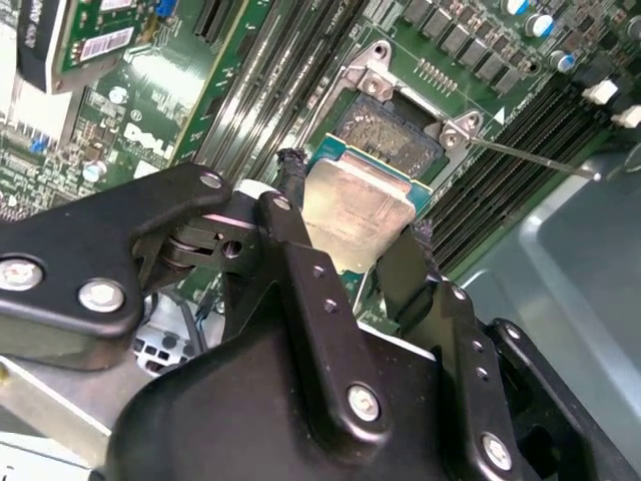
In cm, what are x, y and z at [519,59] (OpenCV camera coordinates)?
(8.8, -7.8, 17.2)

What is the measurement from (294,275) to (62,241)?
4.2cm

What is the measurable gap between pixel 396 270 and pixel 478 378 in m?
0.065

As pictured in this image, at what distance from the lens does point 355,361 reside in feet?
0.224

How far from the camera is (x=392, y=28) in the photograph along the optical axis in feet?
0.552

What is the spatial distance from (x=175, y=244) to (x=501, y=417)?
8.1cm

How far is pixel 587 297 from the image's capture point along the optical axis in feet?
0.556

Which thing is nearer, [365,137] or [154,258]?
[154,258]

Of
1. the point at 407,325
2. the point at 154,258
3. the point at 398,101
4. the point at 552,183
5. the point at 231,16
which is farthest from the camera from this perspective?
the point at 552,183

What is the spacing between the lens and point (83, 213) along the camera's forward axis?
0.240 feet

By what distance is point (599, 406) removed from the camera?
0.144 meters

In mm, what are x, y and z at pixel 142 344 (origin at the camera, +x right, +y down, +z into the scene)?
(-130, 78, 291)

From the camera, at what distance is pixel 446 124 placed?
18.6 cm

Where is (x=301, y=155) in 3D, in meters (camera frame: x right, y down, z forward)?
(-0.006, -0.030, 0.145)

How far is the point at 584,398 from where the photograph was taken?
15.0 cm

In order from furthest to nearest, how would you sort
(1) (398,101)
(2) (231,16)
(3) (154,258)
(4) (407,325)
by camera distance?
(1) (398,101), (2) (231,16), (4) (407,325), (3) (154,258)

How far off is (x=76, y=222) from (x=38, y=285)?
1.7 centimetres

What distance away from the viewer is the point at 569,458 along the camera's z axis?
0.274ft

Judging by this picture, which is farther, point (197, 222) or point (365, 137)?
point (365, 137)

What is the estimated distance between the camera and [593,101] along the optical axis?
173 millimetres

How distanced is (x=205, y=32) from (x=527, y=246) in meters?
0.188

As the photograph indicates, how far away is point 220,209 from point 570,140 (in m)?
0.177

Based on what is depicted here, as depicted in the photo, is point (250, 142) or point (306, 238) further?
point (250, 142)
